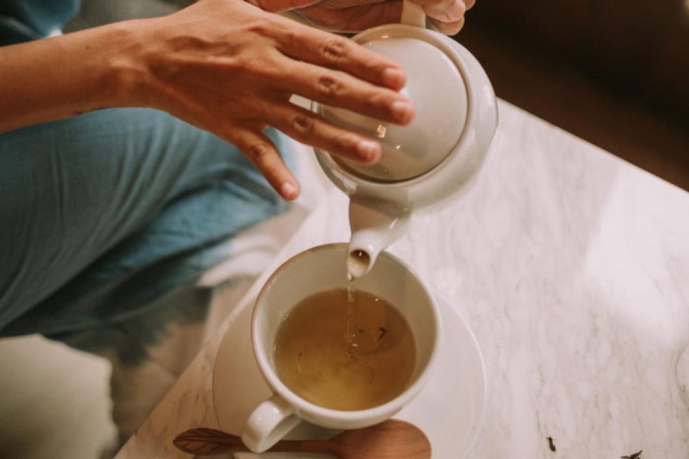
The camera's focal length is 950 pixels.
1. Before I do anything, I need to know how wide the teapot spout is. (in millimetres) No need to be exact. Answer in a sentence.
I'd say 25 millimeters.
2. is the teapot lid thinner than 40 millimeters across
No
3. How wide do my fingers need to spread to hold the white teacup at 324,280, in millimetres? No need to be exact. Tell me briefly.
97 millimeters
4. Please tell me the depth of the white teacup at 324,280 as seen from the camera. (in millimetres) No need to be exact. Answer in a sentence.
That's 533 millimeters.
